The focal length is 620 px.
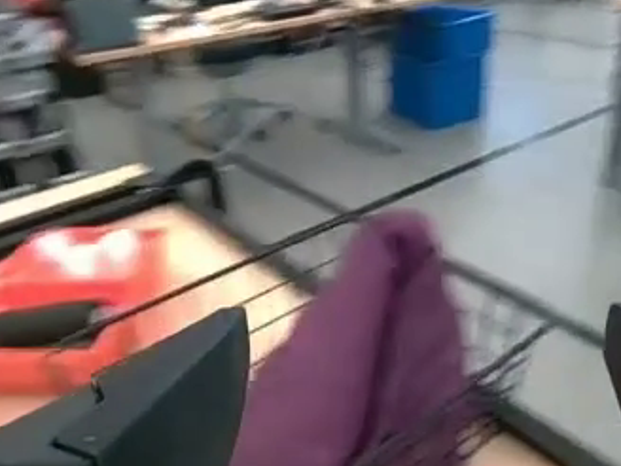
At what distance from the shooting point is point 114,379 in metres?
0.078

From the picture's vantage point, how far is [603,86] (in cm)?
386.8

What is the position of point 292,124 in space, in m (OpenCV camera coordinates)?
(-0.098, -0.646, 3.671)

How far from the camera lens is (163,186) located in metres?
0.938

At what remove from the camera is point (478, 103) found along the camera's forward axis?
3487mm

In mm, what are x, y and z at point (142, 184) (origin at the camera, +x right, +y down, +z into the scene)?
(-253, -74, 963)

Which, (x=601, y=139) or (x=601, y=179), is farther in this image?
(x=601, y=139)

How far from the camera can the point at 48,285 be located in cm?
66.6

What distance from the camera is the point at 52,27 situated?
210.3cm

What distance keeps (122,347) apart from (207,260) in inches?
8.17

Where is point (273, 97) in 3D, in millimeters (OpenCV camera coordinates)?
(-220, -838, 3836)

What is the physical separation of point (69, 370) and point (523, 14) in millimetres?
5380

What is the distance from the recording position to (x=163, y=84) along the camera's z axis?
4.297 meters

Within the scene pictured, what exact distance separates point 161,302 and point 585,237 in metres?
2.120

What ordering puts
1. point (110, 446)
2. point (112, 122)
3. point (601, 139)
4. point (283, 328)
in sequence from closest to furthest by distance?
1. point (110, 446)
2. point (283, 328)
3. point (601, 139)
4. point (112, 122)

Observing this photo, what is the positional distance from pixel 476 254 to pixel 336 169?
3.206 ft

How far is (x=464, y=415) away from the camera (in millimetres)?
431

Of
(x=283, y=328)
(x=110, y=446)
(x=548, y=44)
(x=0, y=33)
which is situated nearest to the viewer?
(x=110, y=446)

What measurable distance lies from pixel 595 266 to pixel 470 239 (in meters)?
0.486

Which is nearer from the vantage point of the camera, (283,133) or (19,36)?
(19,36)

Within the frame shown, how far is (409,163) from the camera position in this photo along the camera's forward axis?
3041 millimetres

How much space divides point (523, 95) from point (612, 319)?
13.218ft

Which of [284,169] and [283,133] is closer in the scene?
[284,169]
